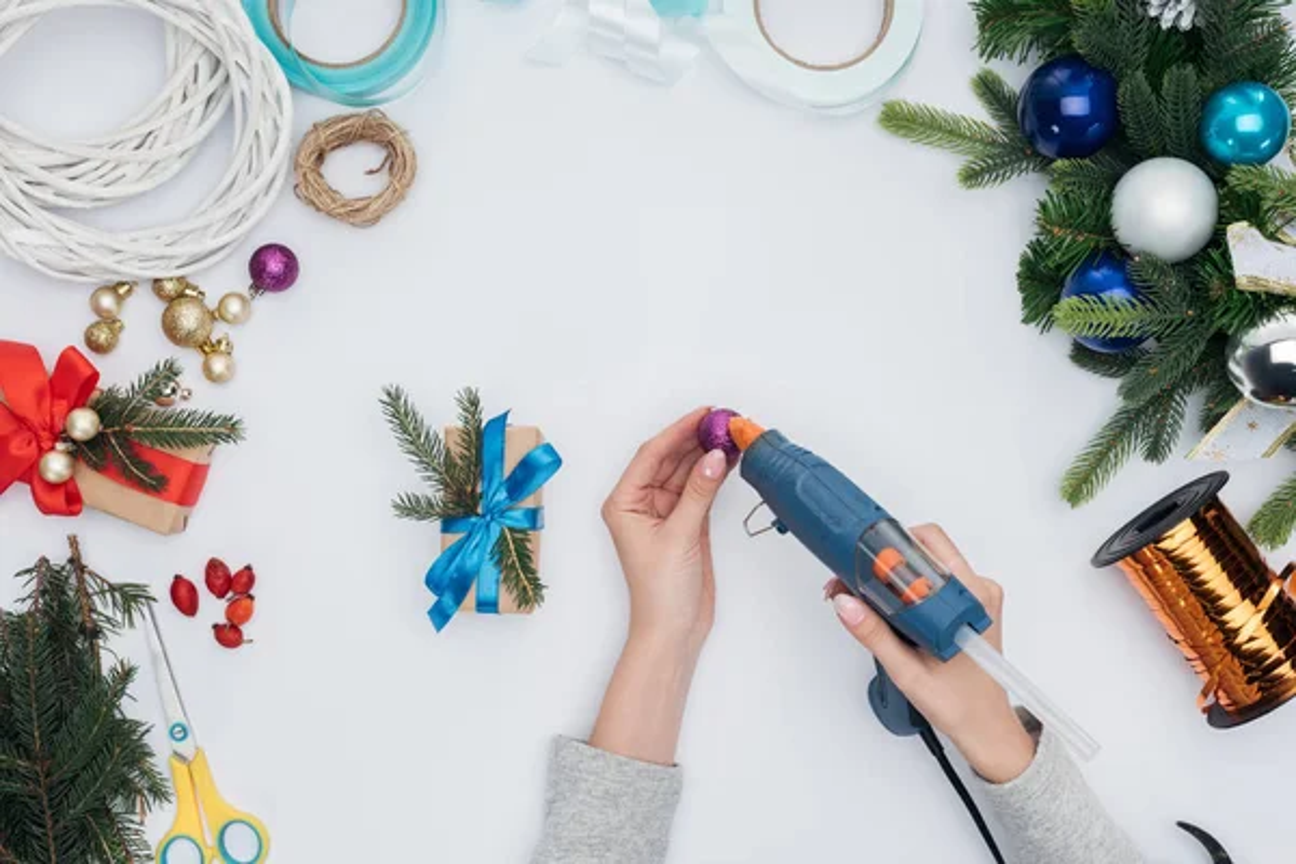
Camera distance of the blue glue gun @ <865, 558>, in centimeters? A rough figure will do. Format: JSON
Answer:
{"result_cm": 106}
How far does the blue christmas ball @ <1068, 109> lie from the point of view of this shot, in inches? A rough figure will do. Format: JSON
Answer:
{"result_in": 45}
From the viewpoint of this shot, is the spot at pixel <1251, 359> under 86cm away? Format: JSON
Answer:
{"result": false}
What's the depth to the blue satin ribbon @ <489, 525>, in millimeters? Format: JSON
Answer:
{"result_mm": 1197}
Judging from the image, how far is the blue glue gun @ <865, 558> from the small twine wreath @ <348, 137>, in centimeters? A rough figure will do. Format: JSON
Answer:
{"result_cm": 47}
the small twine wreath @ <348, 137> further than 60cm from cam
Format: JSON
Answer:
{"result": true}
